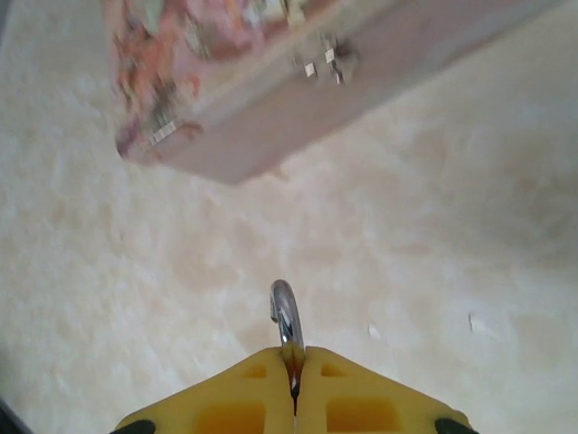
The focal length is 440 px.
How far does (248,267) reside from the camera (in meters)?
0.281

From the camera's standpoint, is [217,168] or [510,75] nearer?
[510,75]

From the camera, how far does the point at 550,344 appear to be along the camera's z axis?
0.183 meters

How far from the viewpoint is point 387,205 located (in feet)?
0.765

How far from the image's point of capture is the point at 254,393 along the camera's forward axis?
0.238 ft

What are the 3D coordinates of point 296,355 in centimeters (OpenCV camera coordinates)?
(0.2, 2.7, 8.6)

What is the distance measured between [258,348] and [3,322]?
0.340 metres

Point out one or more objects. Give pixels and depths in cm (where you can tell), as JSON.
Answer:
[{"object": "small metal clasp", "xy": [326, 54], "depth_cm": 18.2}, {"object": "padlock", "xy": [283, 320]}]

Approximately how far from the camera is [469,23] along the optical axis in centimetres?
19.4

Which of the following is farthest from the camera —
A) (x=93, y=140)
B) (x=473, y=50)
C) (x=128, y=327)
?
(x=93, y=140)

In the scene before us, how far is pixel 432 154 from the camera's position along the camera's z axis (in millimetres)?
223

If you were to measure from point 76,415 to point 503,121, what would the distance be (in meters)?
0.381

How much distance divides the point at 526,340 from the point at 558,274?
0.104 ft

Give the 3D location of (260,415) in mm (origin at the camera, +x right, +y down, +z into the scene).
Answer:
(-5, 32, 71)

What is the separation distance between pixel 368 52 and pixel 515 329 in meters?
0.138

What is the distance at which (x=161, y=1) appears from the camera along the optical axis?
234mm

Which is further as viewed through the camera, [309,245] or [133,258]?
[133,258]

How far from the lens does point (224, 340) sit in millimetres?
283
